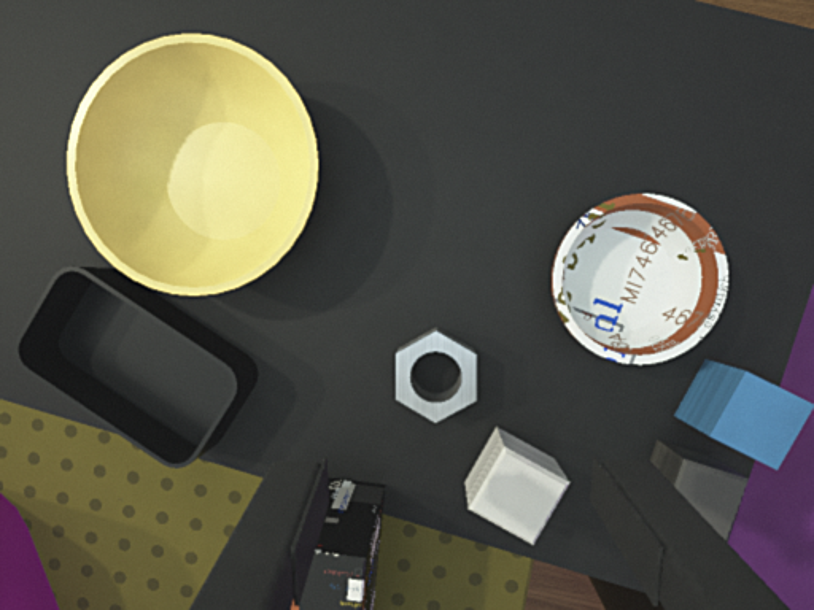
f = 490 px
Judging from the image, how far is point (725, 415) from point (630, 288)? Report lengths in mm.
57 mm.
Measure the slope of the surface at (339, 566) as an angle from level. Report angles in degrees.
2°.
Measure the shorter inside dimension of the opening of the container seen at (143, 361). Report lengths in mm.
46 mm.
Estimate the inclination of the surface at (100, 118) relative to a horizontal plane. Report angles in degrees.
72°.
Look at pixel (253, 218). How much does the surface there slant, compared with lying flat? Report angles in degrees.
1°.
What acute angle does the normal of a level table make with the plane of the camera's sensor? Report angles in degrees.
85°.
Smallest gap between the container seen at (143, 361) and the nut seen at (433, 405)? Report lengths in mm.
63 mm.
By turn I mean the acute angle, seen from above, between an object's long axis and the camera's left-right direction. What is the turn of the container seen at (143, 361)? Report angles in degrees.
33°.
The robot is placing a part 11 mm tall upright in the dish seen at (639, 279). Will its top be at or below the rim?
Yep.
